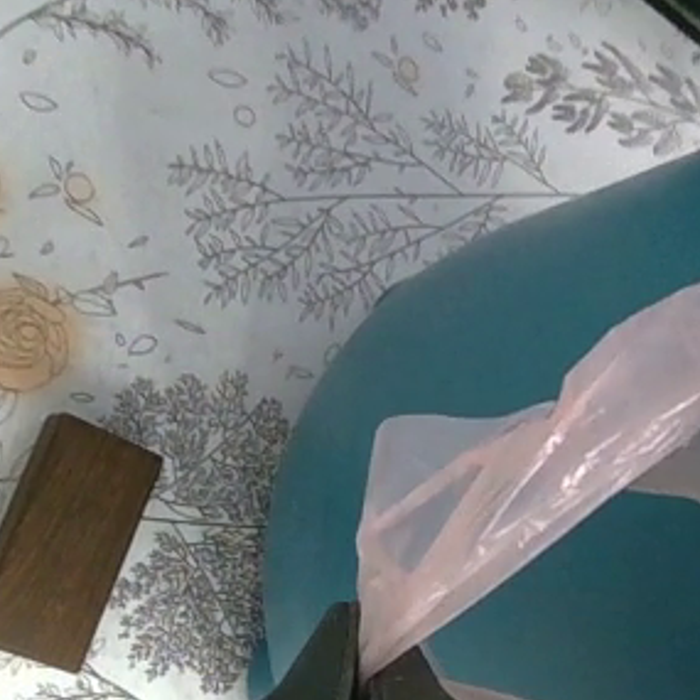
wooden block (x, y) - column 57, row 541
